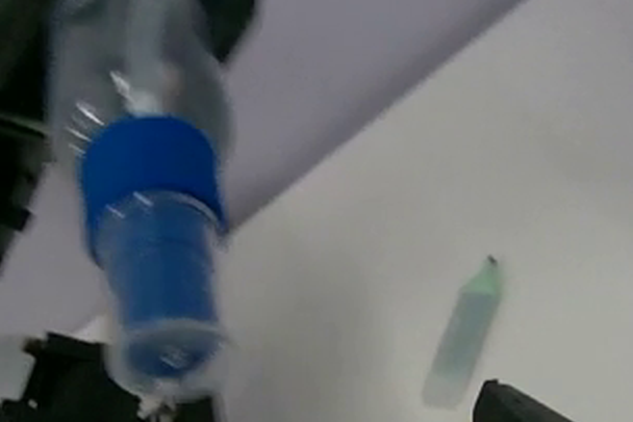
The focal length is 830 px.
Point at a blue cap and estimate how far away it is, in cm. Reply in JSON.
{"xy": [140, 150], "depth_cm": 12.4}
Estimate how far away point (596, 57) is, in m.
0.565
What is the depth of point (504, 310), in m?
0.482
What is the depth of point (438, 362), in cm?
49.1
